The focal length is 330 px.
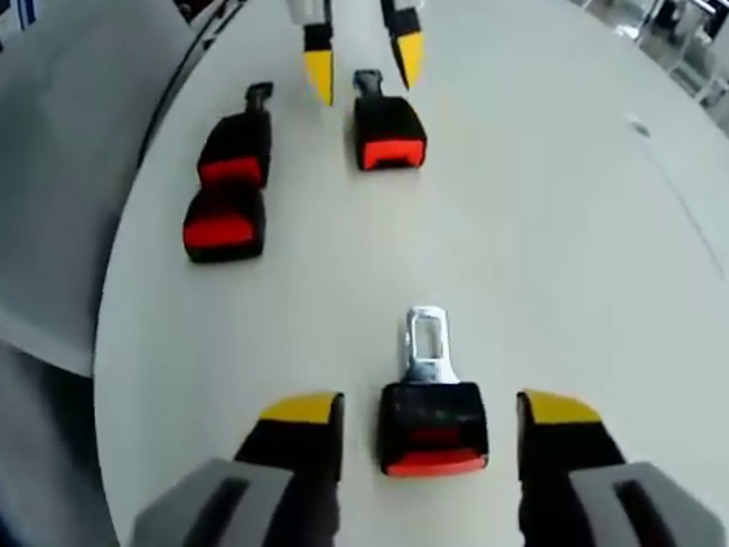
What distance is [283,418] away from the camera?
0.090 meters

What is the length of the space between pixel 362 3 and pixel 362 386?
2.015ft

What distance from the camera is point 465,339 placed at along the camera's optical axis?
0.179 meters

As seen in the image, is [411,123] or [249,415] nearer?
[249,415]

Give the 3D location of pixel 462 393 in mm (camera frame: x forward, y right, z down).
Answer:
(135, 42, 54)

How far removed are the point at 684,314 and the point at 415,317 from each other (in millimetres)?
243

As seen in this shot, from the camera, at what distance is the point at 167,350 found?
0.170m

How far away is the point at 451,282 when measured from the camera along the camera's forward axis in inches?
7.71

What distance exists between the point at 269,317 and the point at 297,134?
15.9 cm

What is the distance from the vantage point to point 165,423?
0.491ft

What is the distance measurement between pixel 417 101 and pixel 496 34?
1.012ft

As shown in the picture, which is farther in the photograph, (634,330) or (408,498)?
(634,330)

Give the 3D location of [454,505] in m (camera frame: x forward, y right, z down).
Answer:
(0.135, 0.040, 0.122)

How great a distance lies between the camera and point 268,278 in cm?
19.4

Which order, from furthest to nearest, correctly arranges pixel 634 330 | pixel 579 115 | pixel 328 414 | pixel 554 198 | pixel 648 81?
pixel 648 81 → pixel 579 115 → pixel 554 198 → pixel 634 330 → pixel 328 414

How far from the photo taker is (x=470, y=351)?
0.175 meters

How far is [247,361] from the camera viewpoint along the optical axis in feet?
0.560

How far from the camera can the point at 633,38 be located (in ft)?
7.711

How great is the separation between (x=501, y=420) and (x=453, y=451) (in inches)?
2.06

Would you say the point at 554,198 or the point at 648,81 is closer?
the point at 554,198

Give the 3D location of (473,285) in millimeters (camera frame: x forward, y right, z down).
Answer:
(195, 67, 8)

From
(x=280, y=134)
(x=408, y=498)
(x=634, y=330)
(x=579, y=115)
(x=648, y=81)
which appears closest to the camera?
(x=408, y=498)

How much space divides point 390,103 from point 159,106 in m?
0.277
